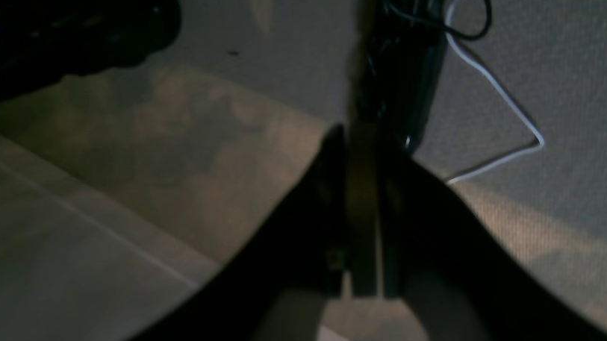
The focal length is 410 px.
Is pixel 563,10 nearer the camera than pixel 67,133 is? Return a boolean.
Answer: True
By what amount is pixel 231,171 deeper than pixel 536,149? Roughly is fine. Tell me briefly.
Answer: Depth-wise, pixel 231,171 exceeds pixel 536,149 by 18 inches.
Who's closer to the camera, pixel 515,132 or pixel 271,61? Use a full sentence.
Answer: Measured from the camera, the closer of pixel 515,132 and pixel 271,61 is pixel 515,132.
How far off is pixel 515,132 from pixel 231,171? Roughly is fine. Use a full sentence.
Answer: The segment joining pixel 231,171 and pixel 515,132 has a length of 28 inches.
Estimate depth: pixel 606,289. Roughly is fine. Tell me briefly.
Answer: The distance between the lens and pixel 606,289 is 27 inches.
